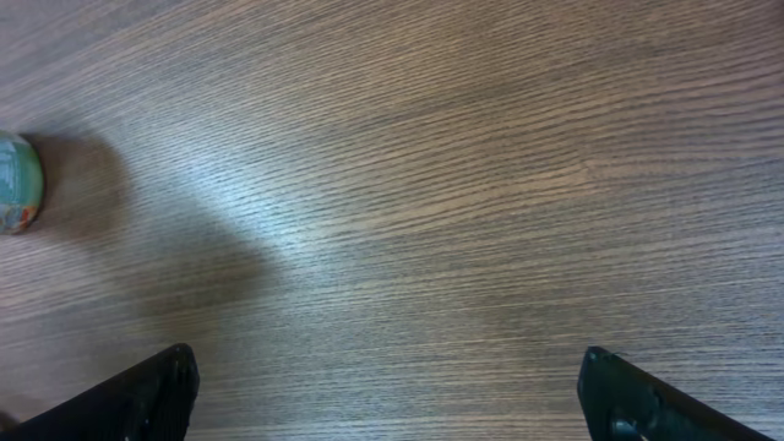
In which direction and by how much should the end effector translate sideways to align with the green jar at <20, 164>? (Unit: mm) Left: 219 mm.
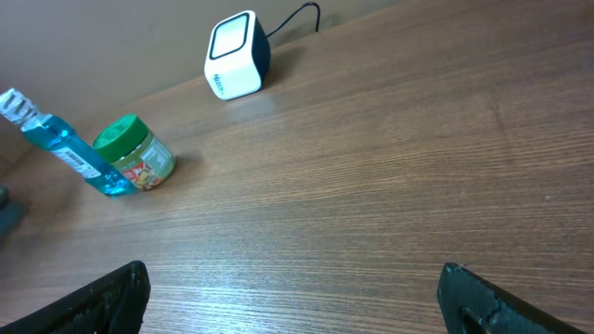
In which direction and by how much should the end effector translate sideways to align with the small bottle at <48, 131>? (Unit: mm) Left: 302 mm.
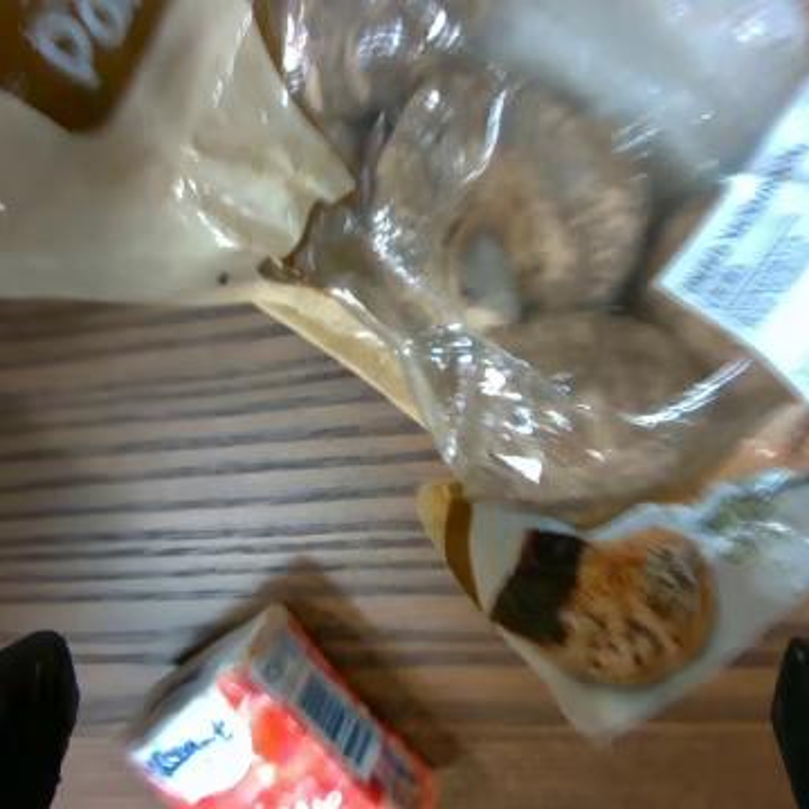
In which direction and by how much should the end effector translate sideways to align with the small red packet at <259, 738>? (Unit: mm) Left: 41 mm.
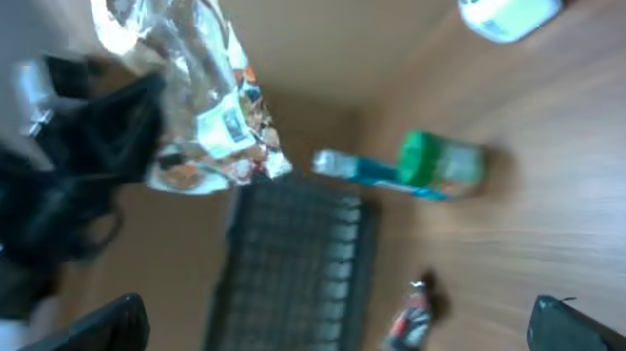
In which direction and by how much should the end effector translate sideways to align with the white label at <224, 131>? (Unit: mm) Left: 87 mm.
